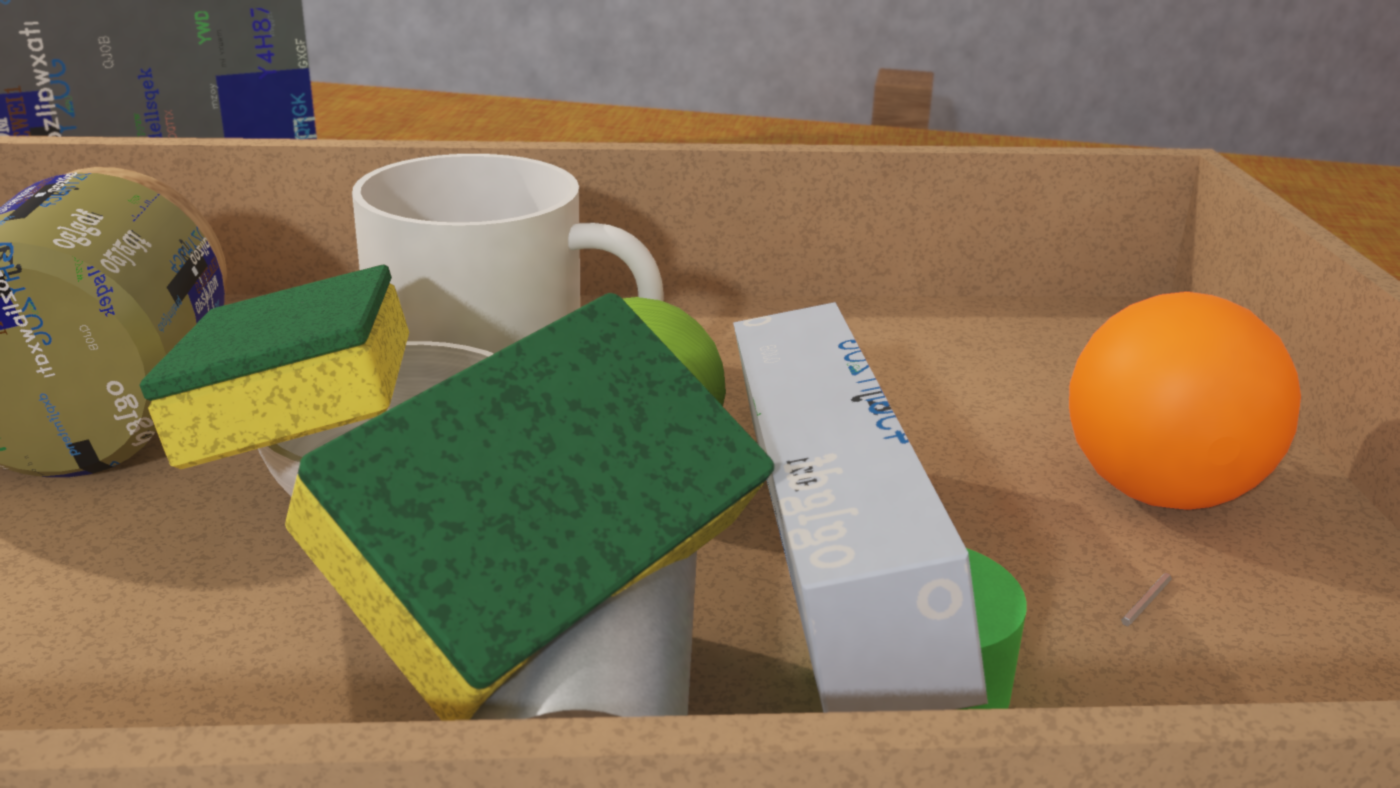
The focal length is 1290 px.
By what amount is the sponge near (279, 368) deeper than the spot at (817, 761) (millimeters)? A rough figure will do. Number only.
113

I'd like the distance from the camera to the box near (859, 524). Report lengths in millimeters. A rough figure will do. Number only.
307

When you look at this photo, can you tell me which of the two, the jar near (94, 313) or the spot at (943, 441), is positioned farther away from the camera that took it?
spot at (943, 441)

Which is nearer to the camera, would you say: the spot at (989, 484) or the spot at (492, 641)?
spot at (492, 641)

